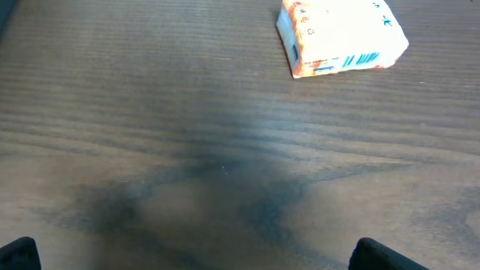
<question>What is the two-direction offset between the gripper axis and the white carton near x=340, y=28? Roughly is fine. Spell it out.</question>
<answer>right by ten centimetres / up by five centimetres</answer>
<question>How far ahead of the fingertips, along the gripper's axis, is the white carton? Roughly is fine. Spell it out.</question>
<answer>fifteen centimetres</answer>
